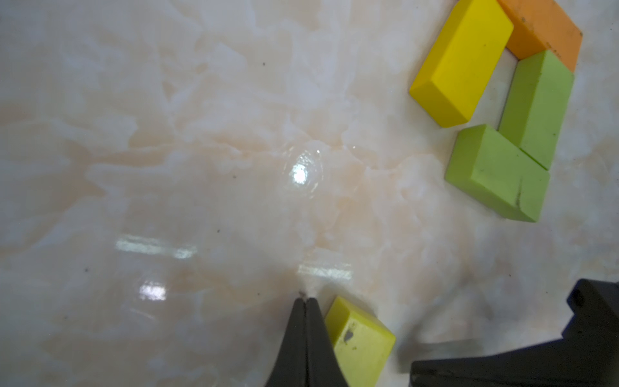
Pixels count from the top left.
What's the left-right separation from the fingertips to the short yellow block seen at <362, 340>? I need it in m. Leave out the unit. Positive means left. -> -0.022
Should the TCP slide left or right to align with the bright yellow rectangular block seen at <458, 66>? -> right
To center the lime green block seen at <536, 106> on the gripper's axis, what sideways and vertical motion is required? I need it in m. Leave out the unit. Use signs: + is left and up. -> -0.129, 0.072
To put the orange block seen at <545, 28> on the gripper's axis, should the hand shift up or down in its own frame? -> up
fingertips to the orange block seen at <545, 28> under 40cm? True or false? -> true
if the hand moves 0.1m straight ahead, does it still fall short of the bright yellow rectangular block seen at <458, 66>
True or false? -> false
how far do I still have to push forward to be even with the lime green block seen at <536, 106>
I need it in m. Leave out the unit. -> 0.066
